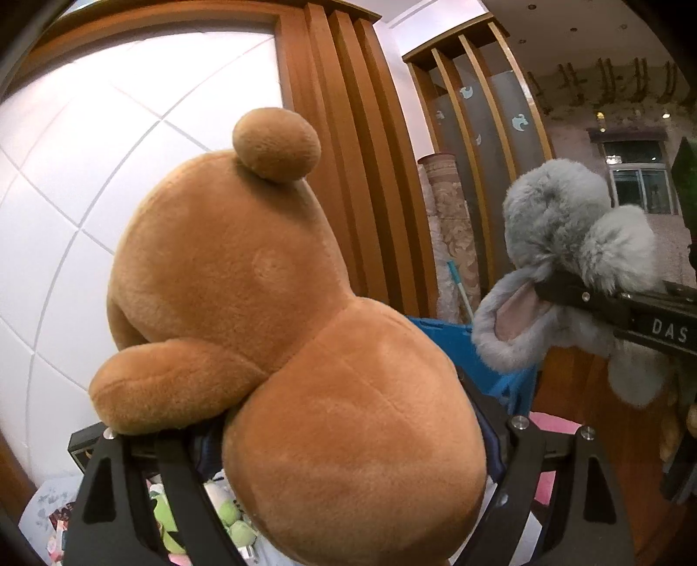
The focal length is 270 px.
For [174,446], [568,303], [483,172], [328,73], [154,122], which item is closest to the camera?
[174,446]

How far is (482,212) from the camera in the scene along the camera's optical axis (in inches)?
47.75

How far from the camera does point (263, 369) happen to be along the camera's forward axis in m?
0.074

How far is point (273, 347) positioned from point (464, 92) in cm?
166.4

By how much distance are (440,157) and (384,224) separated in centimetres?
51.4

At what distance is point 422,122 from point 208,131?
3.788 feet

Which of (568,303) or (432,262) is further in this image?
(432,262)

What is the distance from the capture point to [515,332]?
0.137 m

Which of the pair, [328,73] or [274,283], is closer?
[274,283]

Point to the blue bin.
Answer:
(440, 344)

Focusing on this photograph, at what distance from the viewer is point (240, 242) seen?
0.071 meters

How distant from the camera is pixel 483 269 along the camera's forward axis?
1320 millimetres

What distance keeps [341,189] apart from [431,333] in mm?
543

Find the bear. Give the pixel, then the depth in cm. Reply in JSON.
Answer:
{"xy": [279, 331], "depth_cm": 7.6}

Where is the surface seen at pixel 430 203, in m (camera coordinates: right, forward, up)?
(0.373, 1.109, 0.405)

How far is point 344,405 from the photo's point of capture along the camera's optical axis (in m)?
0.066

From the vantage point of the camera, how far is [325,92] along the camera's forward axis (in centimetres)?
73.6

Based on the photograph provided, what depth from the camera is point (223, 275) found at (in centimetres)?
6.9

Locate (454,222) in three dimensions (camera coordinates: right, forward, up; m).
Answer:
(0.490, 1.122, 0.330)
